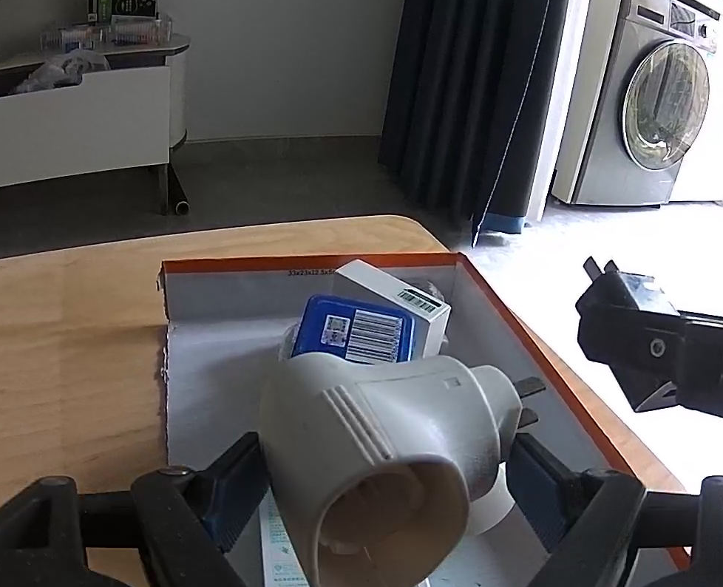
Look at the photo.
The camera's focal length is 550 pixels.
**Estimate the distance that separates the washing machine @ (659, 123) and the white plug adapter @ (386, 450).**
Estimated: 75.8 in.

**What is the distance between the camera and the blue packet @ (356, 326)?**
10.8 in from the camera.

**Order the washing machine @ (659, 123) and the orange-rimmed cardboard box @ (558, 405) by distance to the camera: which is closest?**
The orange-rimmed cardboard box is closer.

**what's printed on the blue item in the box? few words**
barcode and a small square code

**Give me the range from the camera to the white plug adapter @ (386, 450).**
About 4.0 in from the camera.

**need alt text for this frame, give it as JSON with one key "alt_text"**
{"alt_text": "A gripper holds a white plug-in socket over an open box on a wooden table, with a dark curtain and a washing machine behind."}

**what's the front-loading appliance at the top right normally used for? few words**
washing clothes

